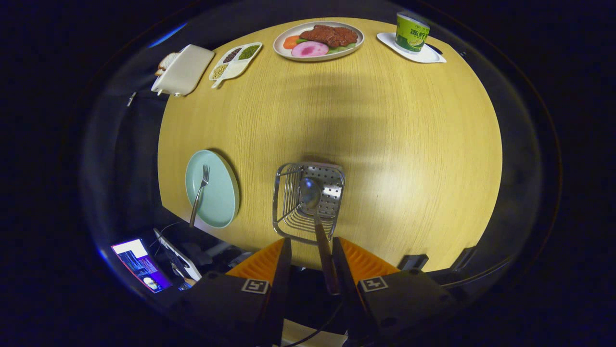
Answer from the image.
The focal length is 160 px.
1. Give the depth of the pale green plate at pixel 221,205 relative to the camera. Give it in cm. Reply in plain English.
Seen from the camera, the pale green plate at pixel 221,205 lies at a depth of 33.3 centimeters.
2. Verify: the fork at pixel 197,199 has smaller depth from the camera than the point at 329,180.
no
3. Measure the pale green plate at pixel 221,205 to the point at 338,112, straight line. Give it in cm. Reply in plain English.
Going straight from the pale green plate at pixel 221,205 to the point at 338,112 covers 34.3 centimeters.
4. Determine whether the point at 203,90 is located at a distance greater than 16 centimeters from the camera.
yes
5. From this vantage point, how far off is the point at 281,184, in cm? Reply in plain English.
The point at 281,184 sits 28.5 centimeters from the camera.
